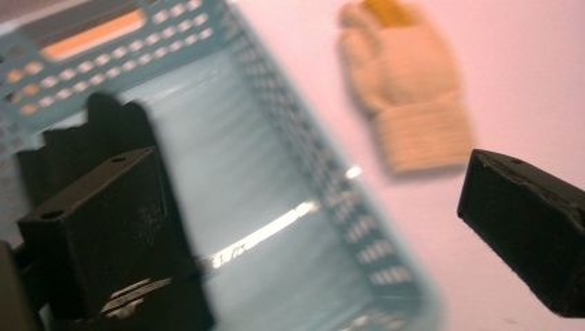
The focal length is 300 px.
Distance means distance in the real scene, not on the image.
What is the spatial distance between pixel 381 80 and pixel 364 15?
8.3cm

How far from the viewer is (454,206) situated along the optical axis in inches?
9.14

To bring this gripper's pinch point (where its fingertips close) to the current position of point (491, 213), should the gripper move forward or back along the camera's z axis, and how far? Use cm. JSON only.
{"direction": "back", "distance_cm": 3.9}

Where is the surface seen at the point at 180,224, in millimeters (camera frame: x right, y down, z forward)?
(-84, 44, 223)

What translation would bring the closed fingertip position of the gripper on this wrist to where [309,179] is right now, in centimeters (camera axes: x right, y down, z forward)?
(0.3, 0.9, 11.4)

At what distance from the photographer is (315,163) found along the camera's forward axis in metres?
0.20

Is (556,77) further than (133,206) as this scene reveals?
Yes

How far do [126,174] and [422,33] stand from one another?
274 mm

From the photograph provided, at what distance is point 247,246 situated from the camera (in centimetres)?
22.0

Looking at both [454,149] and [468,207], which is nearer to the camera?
[468,207]

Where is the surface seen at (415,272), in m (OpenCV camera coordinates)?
(0.056, 0.049, 0.136)

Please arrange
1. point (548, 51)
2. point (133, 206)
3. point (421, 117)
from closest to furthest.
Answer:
1. point (133, 206)
2. point (421, 117)
3. point (548, 51)

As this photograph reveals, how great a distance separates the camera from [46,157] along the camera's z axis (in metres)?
0.21

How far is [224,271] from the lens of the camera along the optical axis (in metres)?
0.21

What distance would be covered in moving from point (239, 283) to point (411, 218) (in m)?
0.14

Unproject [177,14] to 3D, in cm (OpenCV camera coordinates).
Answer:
(-9.8, -12.9, 25.3)

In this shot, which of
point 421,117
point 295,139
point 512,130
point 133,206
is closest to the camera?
point 133,206

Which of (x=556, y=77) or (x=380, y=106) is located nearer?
(x=380, y=106)

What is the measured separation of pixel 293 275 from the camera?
0.695ft

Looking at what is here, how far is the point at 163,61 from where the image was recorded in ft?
0.91

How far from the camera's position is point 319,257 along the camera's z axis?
0.22 metres

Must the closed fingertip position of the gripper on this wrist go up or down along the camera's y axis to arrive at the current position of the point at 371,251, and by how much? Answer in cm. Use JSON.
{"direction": "down", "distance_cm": 4.8}

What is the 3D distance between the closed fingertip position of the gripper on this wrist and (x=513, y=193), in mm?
60

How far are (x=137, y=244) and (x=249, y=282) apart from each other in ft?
0.50

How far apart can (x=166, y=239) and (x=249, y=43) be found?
0.15m

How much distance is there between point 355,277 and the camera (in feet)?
0.69

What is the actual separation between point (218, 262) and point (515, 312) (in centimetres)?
20.8
